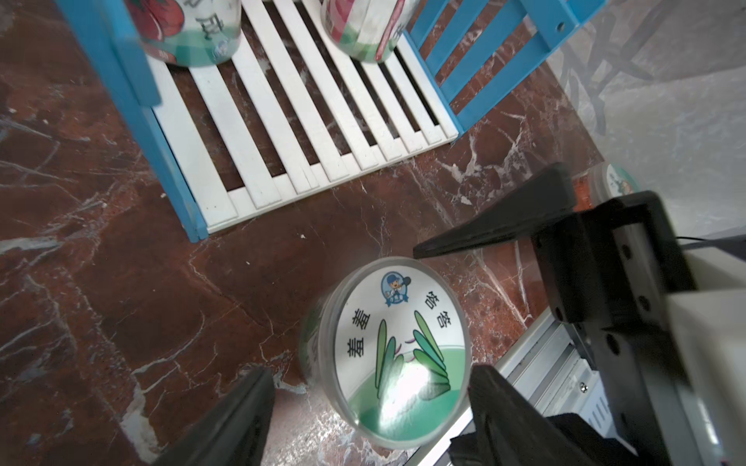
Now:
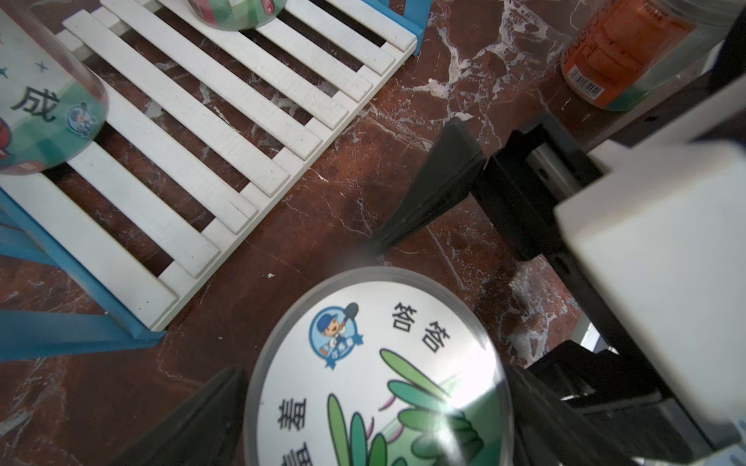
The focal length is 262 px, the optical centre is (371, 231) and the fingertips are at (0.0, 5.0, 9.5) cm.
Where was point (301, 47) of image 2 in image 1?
[386, 94]
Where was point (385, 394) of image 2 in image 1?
[410, 335]
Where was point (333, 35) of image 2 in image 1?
[408, 100]
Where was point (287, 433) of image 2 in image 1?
[355, 327]
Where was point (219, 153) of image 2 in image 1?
[303, 127]
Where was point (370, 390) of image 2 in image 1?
[404, 329]
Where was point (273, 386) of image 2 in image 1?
[355, 298]
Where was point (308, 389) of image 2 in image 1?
[373, 310]
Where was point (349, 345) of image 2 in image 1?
[400, 298]
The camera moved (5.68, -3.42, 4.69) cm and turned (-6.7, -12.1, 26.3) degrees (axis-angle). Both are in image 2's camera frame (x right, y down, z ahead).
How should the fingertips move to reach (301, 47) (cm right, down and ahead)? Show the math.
In image 1: (386, 94)
Lens distortion: small, but non-square pixels can throw off triangulation
Depth ~ 20.7 cm
Right of the camera ~ -5.5 cm
Down from the camera ~ -13.7 cm
Offset = (right, down, depth) - fingertips = (-5.5, -13.7, 20.7) - (0.0, 5.0, 9.5) = (-5.5, -18.7, 11.2) cm
Between the fingers? no
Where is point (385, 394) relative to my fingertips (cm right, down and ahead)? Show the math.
In image 1: (410, 335)
Lens distortion: small
Without the rotation = (410, 335) rotated by (6.7, 12.1, -26.3) degrees = (503, 267)
Parallax in y = 267 - 394 = -127 px
Pixels from centre = 267 - 231 = 36 px
Depth = (focal length * move down - pixels from centre * move ahead) / parallax = (262 * (-3.42) - 36 * 4.69) / (-127) = (-896.04 - 168.84) / (-127) = -1064.88 / (-127) = 8.4 cm
Right of the camera ~ 0.4 cm
Down from the camera ~ 4.9 cm
Offset = (right, down, depth) - fingertips = (0.4, 4.9, 8.4) - (0.0, 5.0, 9.5) = (0.4, -0.1, -1.1) cm
Between the fingers? yes
